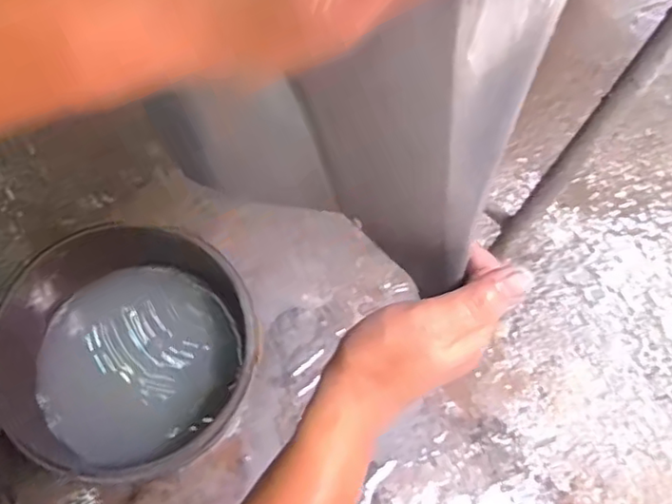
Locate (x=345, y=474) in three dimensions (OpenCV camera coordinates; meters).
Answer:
(0.005, 0.122, 0.344)

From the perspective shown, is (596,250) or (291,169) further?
(596,250)

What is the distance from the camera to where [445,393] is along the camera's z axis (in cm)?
78.7

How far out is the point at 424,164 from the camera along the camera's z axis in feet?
1.092

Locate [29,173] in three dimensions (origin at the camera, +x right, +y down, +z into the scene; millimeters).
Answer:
(-416, -107, 848)

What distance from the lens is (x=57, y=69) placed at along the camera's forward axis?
0.826 feet

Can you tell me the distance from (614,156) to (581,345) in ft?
0.983

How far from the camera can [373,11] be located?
0.782 ft

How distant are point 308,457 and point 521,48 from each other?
226 mm

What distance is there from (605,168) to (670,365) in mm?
290

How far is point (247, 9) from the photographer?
9.43 inches

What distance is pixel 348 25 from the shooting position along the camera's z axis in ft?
0.796

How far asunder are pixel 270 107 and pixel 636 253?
685mm

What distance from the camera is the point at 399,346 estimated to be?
1.099 ft

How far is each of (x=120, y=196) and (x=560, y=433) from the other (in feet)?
2.120

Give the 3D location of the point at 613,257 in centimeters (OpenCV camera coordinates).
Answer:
(38.2, 0.7, 87.9)

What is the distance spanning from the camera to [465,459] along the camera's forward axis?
75.8 centimetres

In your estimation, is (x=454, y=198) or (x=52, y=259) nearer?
(x=454, y=198)

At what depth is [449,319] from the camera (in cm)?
33.0

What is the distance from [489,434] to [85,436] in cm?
48.6

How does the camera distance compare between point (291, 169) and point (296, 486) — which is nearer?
point (296, 486)

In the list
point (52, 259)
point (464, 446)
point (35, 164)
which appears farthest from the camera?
point (35, 164)

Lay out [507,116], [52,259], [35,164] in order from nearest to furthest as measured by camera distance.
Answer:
1. [507,116]
2. [52,259]
3. [35,164]
